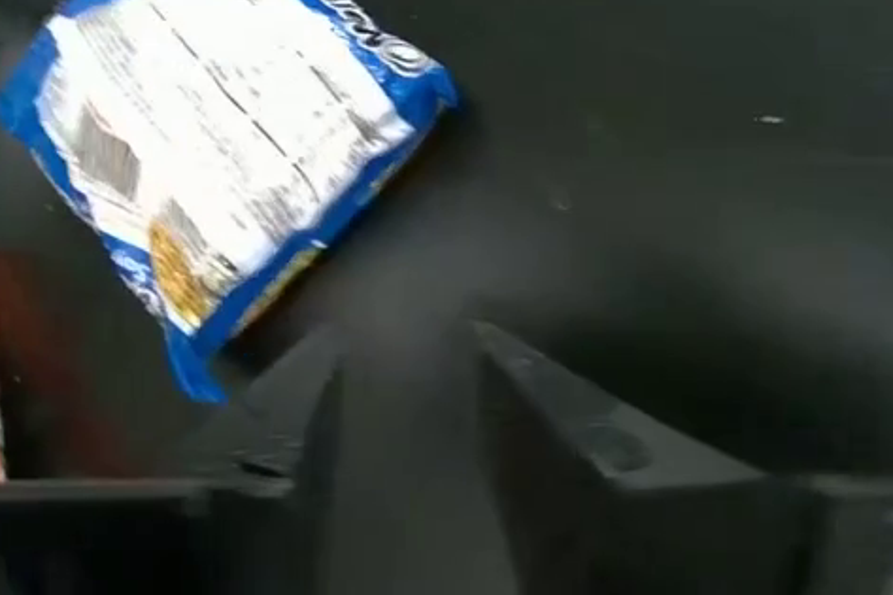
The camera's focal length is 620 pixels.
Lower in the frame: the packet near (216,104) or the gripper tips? The gripper tips are lower in the frame.
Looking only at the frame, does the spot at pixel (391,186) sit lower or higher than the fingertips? The spot at pixel (391,186) is higher in the frame.
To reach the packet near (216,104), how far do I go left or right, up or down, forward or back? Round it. To get to the packet near (216,104): 0.05 m left, 0.03 m up and 0.08 m forward.
